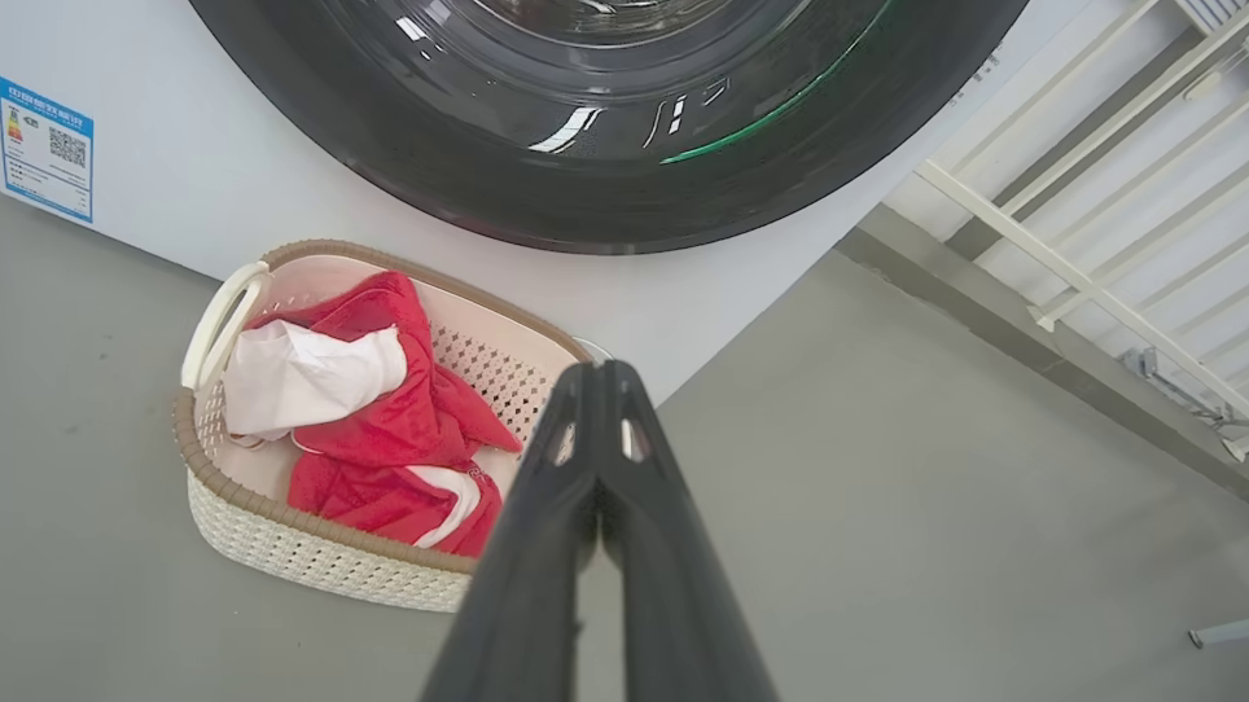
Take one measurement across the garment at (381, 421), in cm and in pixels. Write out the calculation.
Actual span ≈ 15.9 cm
Endpoints: (293, 436), (487, 404)
Apparent span = sqrt((487 - 293)^2 + (436 - 404)^2) = 197 px
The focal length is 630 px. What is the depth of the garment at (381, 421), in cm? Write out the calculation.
Depth = focal length * actual span / apparent span = 630 * 15.9 / 197 = 50.8 cm
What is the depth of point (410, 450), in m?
0.48
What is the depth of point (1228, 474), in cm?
191.5
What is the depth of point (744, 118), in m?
0.40
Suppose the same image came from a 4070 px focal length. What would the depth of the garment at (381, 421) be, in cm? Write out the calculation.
Depth = focal length * actual span / apparent span = 4070 * 15.9 / 197 = 328.5 cm
